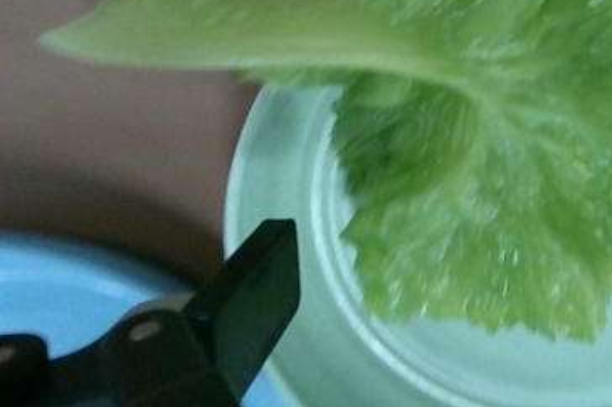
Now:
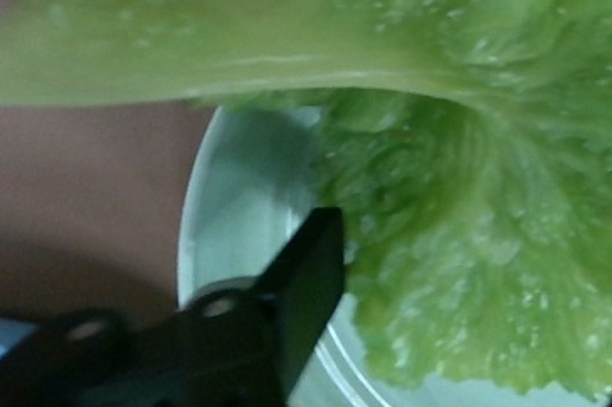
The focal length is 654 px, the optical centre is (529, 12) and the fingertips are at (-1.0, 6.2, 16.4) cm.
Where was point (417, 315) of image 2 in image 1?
[409, 263]
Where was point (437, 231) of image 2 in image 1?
[430, 195]
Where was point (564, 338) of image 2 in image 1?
[531, 288]
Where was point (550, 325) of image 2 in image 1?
[520, 276]
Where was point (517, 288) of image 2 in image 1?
[494, 245]
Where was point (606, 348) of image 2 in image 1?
[566, 297]
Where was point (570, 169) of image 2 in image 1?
[545, 149]
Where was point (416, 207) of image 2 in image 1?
[413, 173]
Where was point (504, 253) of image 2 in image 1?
[485, 216]
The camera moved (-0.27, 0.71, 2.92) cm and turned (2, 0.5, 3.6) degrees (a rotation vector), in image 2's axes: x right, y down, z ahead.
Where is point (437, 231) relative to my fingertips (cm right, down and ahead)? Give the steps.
Same point in image 1: (430, 195)
Lens distortion: small
Without the rotation = (430, 195) rotated by (-2, -0.5, -3.6) degrees = (436, 226)
Parallax in y = 226 - 231 = -5 px, too small to triangulate
Depth by eye ≈ 14.5 cm
Right of the camera = (x - centre x) · depth / focal length = (437 - 529) · 14.5 / 654 = -2.0 cm
Down from the camera = (y - centre y) · depth / focal length = (231 - 12) · 14.5 / 654 = 4.9 cm
Offset = (right, down, depth) - fingertips = (-2.0, 4.9, 14.5) - (-1.0, 6.2, 16.4) = (-1.0, -1.3, -1.9) cm
Is that point where the fingertips would close? maybe
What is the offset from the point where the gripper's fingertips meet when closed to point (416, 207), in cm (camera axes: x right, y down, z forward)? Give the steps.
Same point in image 1: (413, 173)
Lens distortion: small
Without the rotation = (413, 173) rotated by (-2, -0.5, -3.6) degrees = (417, 205)
Parallax in y = 205 - 207 = -2 px, too small to triangulate
Depth by eye ≈ 14.6 cm
Right of the camera = (x - centre x) · depth / focal length = (416 - 529) · 14.6 / 654 = -2.5 cm
Down from the camera = (y - centre y) · depth / focal length = (207 - 12) · 14.6 / 654 = 4.4 cm
Offset = (right, down, depth) - fingertips = (-2.5, 4.4, 14.6) - (-1.0, 6.2, 16.4) = (-1.5, -1.8, -1.8) cm
Is that point where the fingertips would close? no
